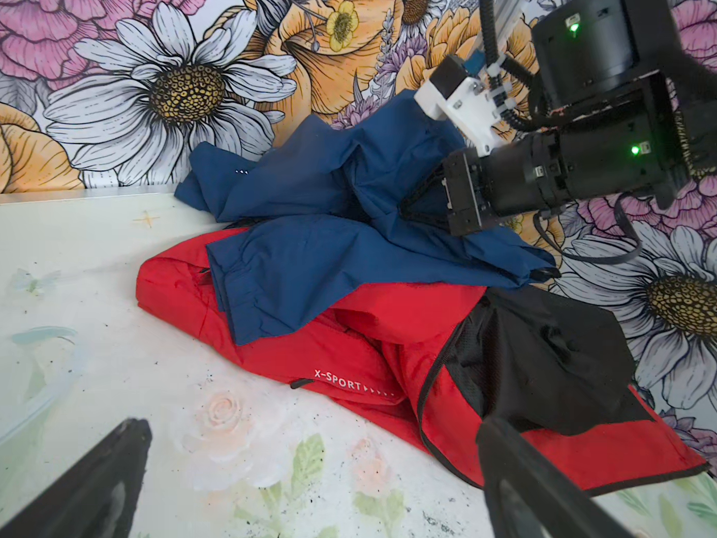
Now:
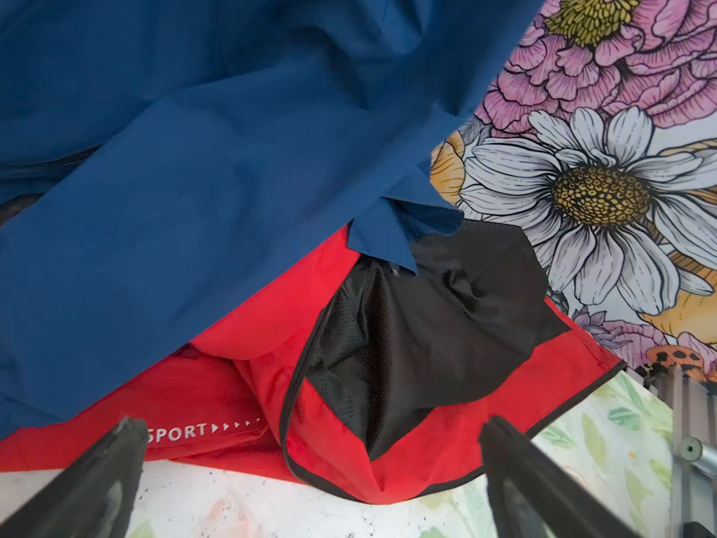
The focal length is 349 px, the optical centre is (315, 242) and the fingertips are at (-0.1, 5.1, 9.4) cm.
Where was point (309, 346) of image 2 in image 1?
[448, 344]
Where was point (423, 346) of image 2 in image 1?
[524, 376]
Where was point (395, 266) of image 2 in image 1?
[507, 310]
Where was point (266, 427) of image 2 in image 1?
[402, 397]
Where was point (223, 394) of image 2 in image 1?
[371, 369]
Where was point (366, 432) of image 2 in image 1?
[480, 419]
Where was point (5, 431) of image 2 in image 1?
[257, 334]
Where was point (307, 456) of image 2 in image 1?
[431, 425]
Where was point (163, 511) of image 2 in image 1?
[328, 431]
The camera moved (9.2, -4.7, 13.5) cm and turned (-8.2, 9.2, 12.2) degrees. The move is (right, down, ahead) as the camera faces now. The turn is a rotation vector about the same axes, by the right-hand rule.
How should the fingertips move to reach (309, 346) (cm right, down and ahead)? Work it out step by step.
Same point in image 1: (448, 344)
Lens distortion: small
Without the rotation = (448, 344) rotated by (8.2, -9.2, -12.2) degrees = (397, 266)
Shift in x = 397 - 309 = 88 px
Pixels from centre = 397 - 315 = 82 px
Depth = (focal length · move right - pixels from centre · move ahead) / shift = (349 · 9.2 - 82 · 13.5) / 88 = (3210.8 - 1107) / 88 = 2103.8 / 88 = 23.9 cm
Right of the camera ≈ -0.4 cm
Down from the camera ≈ 6.7 cm
From the fingertips = (right, down, depth) - fingertips = (-0.4, 6.7, 23.9) - (-0.1, 5.1, 9.4) = (-0.3, 1.6, 14.5) cm
Is that point where the fingertips would close? no
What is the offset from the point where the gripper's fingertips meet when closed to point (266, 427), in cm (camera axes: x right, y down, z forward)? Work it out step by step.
Same point in image 1: (402, 397)
Lens distortion: small
Without the rotation = (402, 397) rotated by (8.2, -9.2, -12.2) degrees = (365, 323)
Shift in y = 323 - 427 = -104 px
Pixels from centre = 323 - 242 = 81 px
Depth = (focal length · move down - pixels from centre · move ahead) / shift = (349 · (-4.7) - 81 · 13.5) / (-104) = (-1640.3 - 1093.5) / (-104) = -2733.8 / (-104) = 26.3 cm
Right of the camera ≈ -3.7 cm
Down from the camera ≈ 13.0 cm
From the fingertips = (right, down, depth) - fingertips = (-3.7, 13.0, 26.3) - (-0.1, 5.1, 9.4) = (-3.6, 7.9, 16.9) cm
Is that point where the fingertips would close? no
